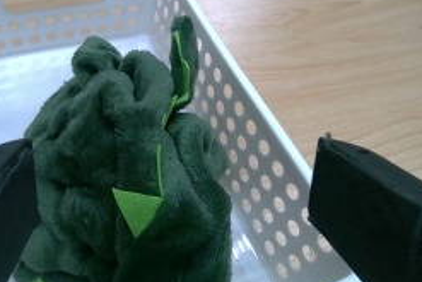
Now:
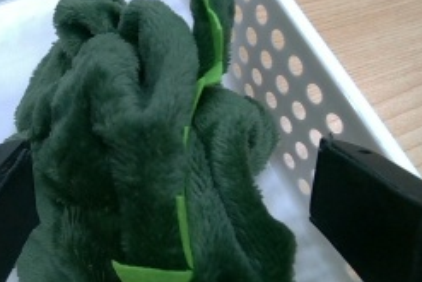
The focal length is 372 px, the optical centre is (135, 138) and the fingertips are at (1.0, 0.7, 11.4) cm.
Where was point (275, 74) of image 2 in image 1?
[226, 117]
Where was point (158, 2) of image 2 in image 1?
[148, 52]
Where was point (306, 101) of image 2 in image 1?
[246, 134]
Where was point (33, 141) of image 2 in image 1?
[46, 140]
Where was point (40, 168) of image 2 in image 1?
[55, 152]
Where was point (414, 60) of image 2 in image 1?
[330, 128]
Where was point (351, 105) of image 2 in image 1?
[274, 133]
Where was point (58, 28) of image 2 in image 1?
[75, 66]
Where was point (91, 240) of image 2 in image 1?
[89, 203]
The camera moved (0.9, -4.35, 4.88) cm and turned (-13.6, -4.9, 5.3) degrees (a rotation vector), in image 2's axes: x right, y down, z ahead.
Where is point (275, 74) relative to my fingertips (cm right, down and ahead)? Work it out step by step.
Same point in image 1: (226, 117)
Lens distortion: small
Without the rotation = (226, 117) rotated by (13.6, 4.9, -5.3) degrees = (259, 13)
Disparity in y = 13 − 74 = -61 px
Pixels from centre = 13 − 138 = -125 px
Depth = (focal length × move down − pixels from centre × move ahead) / disparity = (372 × (-4.35) − (-125) × 4.88) / (-61) = (-1618.2 − (-610)) / (-61) = -1008.2 / (-61) = 16.5 cm
Right of the camera = (x − centre x) × depth / focal length = (275 − 135) × 16.5 / 372 = 6.2 cm
Down from the camera = (y − centre y) × depth / focal length = (74 − 138) × 16.5 / 372 = -2.8 cm
From the fingertips = (right, down, depth) − fingertips = (6.2, -2.8, 16.5) − (1.0, 0.7, 11.4) = (5.2, -3.5, 5.1) cm
Between the fingers? no
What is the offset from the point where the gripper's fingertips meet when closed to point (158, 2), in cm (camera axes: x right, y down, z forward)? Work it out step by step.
Same point in image 1: (148, 52)
Lens distortion: small
Without the rotation = (148, 52) rotated by (13.6, 4.9, -5.3) degrees = (170, -52)
Disparity in y = -52 − 2 = -54 px
Pixels from centre = -52 − 138 = -190 px
Depth = (focal length × move down − pixels from centre × move ahead) / disparity = (372 × (-4.35) − (-190) × 4.88) / (-54) = (-1618.2 − (-927.2)) / (-54) = -691 / (-54) = 12.8 cm
Right of the camera = (x − centre x) × depth / focal length = (158 − 135) × 12.8 / 372 = 0.8 cm
Down from the camera = (y − centre y) × depth / focal length = (2 − 138) × 12.8 / 372 = -4.7 cm
From the fingertips = (right, down, depth) − fingertips = (0.8, -4.7, 12.8) − (1.0, 0.7, 11.4) = (-0.2, -5.4, 1.4) cm
Between the fingers? no
